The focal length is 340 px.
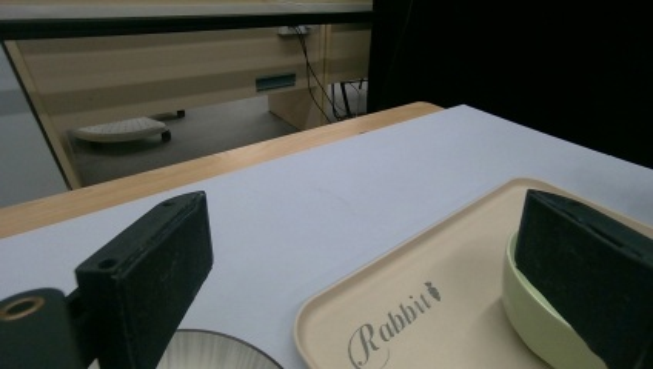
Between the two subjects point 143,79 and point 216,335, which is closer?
point 216,335

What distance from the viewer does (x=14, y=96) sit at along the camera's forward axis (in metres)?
0.993

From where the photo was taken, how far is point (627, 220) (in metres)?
0.368

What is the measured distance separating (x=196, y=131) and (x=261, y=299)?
1766 millimetres

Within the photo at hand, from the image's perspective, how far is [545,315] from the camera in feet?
0.664

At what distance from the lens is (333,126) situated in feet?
2.010

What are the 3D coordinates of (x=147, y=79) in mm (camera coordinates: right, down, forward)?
(-655, -386, 1210)

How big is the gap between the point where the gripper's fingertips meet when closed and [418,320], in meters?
0.185

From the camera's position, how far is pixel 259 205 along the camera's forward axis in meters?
0.374

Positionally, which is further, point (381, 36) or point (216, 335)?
point (381, 36)

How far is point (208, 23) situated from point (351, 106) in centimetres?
120.4

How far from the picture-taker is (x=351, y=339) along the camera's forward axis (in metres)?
0.242

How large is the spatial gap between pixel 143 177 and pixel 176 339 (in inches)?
11.58

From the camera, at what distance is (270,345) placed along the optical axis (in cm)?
23.7

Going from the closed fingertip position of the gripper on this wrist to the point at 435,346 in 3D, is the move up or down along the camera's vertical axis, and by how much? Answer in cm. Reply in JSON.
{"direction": "down", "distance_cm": 11.0}

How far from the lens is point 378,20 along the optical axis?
1376 mm

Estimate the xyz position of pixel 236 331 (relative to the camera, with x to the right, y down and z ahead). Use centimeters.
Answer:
(-6.6, 10.8, 24.4)

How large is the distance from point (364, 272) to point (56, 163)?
1303 millimetres

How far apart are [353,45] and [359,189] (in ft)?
4.730

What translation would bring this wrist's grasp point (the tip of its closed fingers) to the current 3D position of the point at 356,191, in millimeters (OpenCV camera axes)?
(27, 1, 295)

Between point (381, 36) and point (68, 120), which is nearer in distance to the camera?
point (68, 120)

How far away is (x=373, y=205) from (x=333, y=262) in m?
0.104

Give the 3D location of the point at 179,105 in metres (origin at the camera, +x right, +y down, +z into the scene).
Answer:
(-0.588, -0.318, 1.328)

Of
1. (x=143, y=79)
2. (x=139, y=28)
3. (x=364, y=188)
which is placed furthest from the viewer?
(x=143, y=79)

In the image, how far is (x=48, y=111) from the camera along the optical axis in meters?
1.084

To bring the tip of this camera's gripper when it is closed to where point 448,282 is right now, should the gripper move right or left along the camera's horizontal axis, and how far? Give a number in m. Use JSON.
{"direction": "right", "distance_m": 0.097}

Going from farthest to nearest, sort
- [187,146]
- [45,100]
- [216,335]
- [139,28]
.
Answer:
[187,146] → [45,100] → [139,28] → [216,335]
